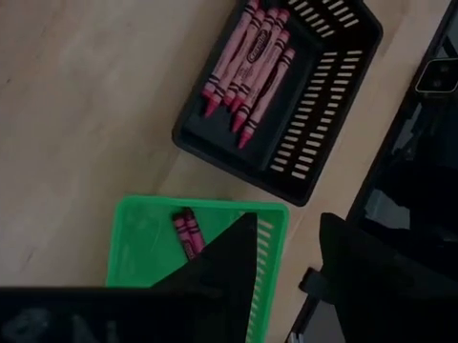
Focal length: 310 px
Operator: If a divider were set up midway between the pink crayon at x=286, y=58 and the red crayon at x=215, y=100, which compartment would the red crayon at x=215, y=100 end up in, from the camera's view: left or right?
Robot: left
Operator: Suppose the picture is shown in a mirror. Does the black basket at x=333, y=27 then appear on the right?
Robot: no
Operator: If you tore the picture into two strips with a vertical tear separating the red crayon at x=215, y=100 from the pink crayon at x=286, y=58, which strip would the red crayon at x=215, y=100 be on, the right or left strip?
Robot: left
